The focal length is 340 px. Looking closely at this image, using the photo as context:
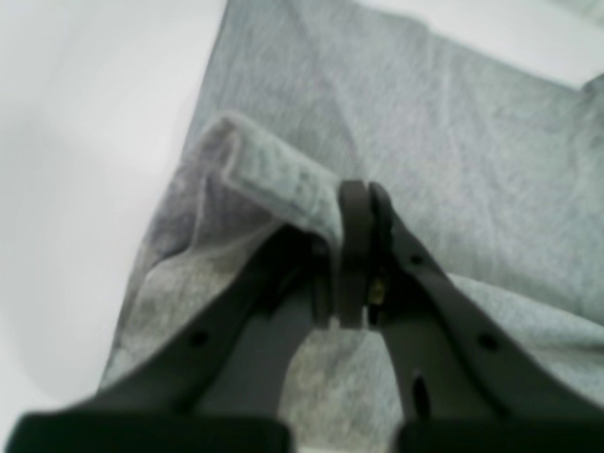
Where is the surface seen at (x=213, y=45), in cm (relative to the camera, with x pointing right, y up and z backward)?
(-6.5, 13.5, -26.7)

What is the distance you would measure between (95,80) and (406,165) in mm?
222

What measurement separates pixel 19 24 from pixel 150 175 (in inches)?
5.25

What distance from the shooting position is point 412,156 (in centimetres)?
27.3

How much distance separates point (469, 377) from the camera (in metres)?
0.054

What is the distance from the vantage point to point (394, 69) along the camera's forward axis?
0.304 metres

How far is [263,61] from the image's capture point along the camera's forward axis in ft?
0.892

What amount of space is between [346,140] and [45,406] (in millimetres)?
234

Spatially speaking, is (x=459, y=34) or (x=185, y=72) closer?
(x=185, y=72)

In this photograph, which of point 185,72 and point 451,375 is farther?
point 185,72

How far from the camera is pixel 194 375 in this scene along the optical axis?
59 millimetres

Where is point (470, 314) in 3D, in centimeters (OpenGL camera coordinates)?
(3.5, -1.8, -6.7)

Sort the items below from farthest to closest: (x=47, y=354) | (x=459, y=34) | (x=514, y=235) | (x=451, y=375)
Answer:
1. (x=459, y=34)
2. (x=514, y=235)
3. (x=47, y=354)
4. (x=451, y=375)

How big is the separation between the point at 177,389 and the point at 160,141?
20.3 centimetres

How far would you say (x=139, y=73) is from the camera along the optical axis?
24.5 centimetres

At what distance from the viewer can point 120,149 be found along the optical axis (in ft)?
0.727

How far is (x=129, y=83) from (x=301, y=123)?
0.379 ft

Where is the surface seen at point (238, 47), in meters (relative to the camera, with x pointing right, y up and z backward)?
(-0.048, 0.137, -0.271)

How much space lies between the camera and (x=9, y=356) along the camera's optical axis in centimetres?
17.3

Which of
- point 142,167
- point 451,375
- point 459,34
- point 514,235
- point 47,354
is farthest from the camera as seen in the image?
point 459,34

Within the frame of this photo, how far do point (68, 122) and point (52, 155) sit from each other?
0.078 feet

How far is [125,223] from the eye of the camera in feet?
0.675

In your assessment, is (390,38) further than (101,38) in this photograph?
Yes
